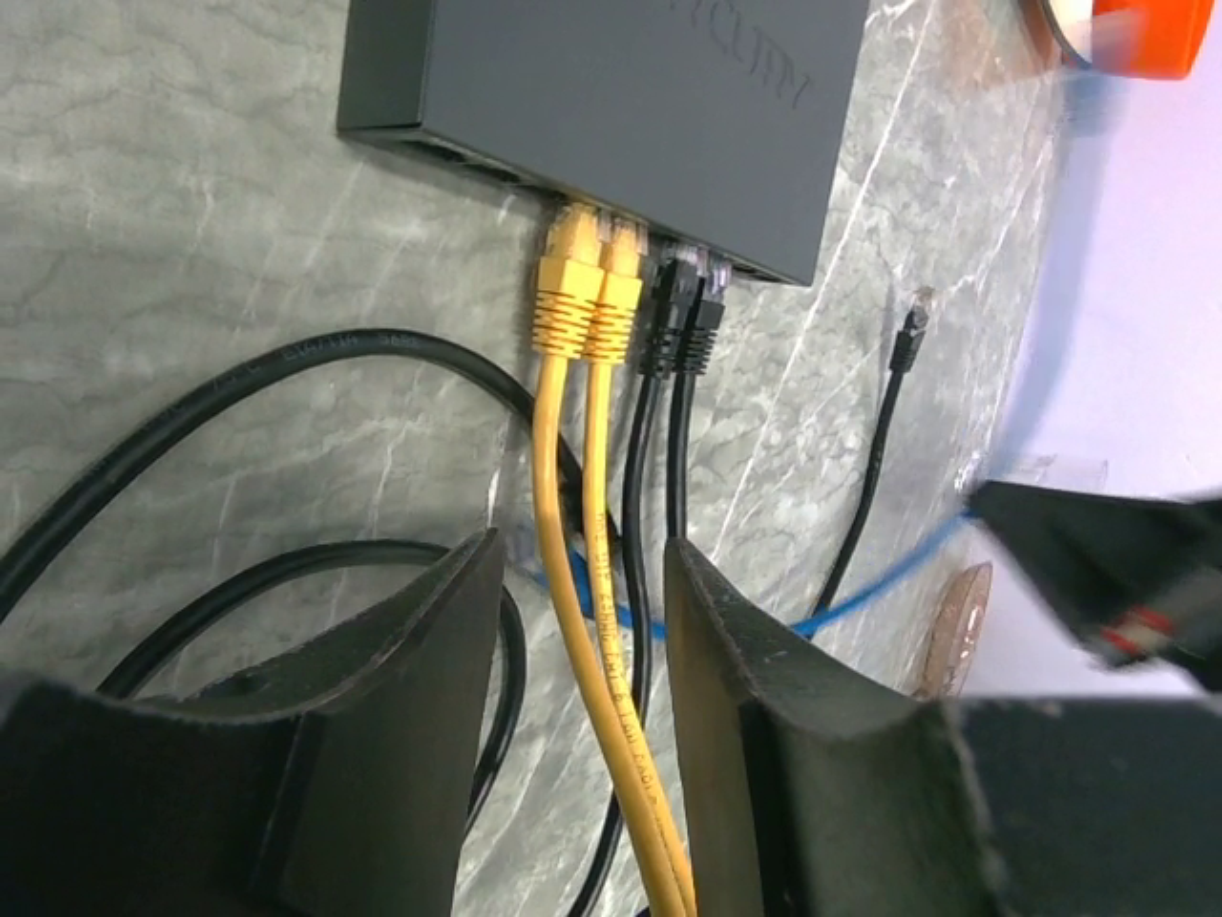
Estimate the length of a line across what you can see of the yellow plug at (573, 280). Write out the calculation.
Physical span ≈ 1.4 cm
Opposite edges: (539, 277), (600, 284)
Span in the image = sqrt((600 - 539)^2 + (284 - 277)^2) = 61 px
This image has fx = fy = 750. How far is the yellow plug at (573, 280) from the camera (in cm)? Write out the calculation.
Distance from the camera = focal length * physical span / span in the image = 750 * 1.4 / 61 = 17.2 cm
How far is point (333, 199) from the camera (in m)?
0.138
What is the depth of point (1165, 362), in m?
0.604
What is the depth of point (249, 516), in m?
0.140
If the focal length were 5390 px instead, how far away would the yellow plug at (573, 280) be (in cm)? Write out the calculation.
Distance from the camera = focal length * physical span / span in the image = 5390 * 1.4 / 61 = 123.7 cm
